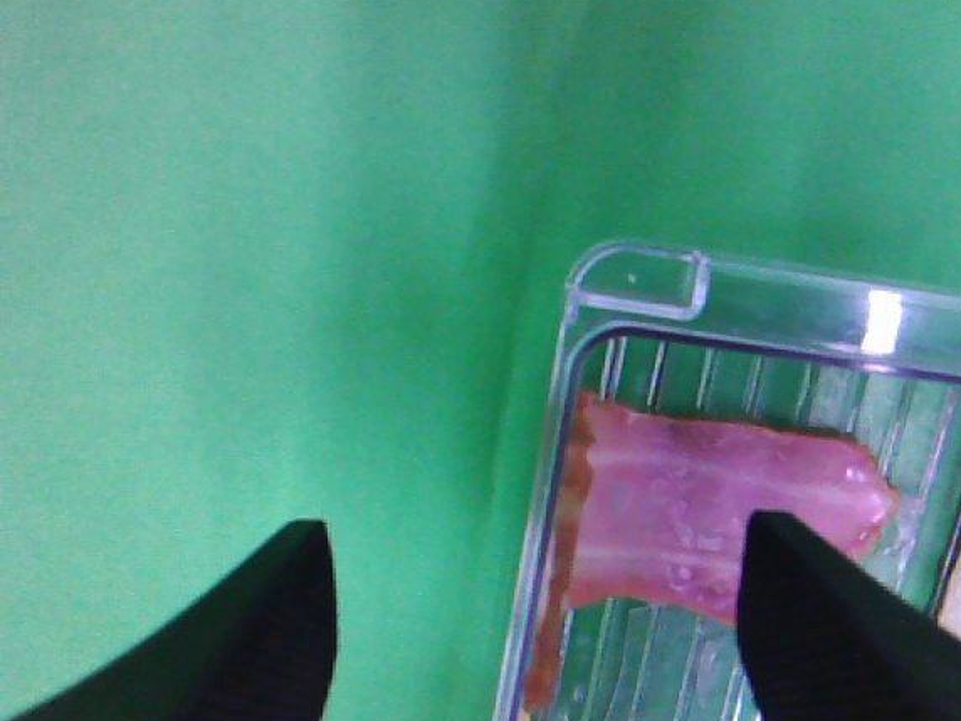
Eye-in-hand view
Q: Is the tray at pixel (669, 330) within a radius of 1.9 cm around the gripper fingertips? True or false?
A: False
